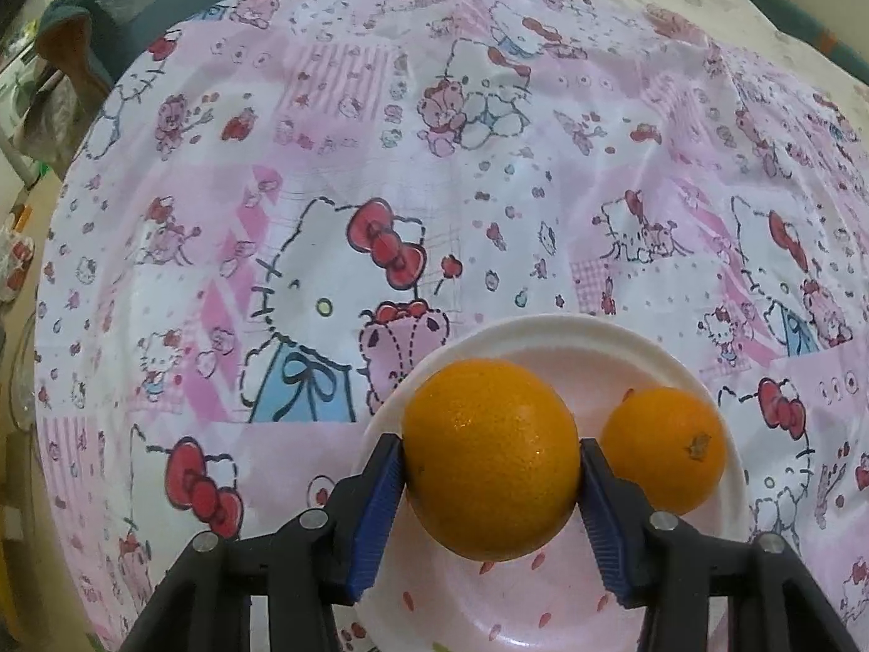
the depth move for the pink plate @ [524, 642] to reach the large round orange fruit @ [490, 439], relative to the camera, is closer
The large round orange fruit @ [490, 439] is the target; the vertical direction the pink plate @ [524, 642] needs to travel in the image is up.
